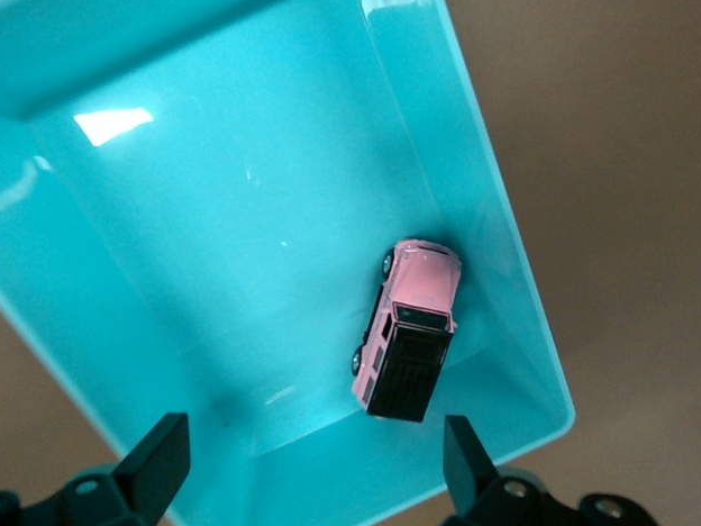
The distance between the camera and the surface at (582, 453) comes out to 0.438 m.
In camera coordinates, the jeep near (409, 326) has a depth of 0.283 m.
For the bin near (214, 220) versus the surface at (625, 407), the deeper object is the surface at (625, 407).
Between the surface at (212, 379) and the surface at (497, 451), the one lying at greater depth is the surface at (212, 379).
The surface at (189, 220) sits 0.304 m from the camera.
